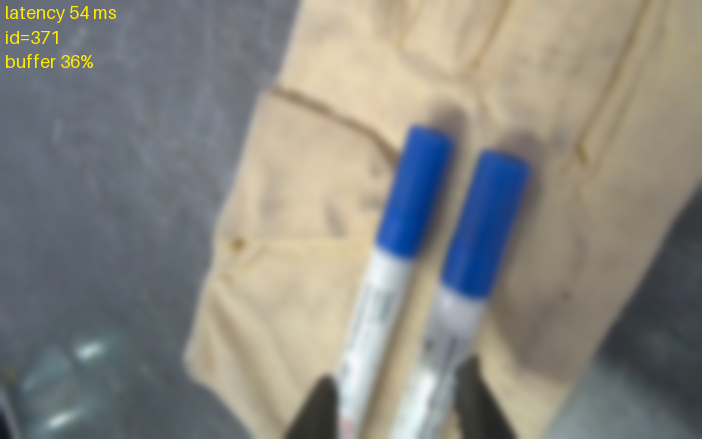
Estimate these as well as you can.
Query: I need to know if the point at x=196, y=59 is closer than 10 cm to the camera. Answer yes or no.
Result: no
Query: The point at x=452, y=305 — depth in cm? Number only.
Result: 10.3
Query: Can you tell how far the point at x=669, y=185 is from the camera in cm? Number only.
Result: 7.9
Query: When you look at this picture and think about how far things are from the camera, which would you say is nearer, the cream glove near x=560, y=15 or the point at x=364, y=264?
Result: cream glove near x=560, y=15
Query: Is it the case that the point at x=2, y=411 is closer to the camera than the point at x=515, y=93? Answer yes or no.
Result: no
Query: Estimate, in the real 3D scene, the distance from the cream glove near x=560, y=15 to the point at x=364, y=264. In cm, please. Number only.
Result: 9.2
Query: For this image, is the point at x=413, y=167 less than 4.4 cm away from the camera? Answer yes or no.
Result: no
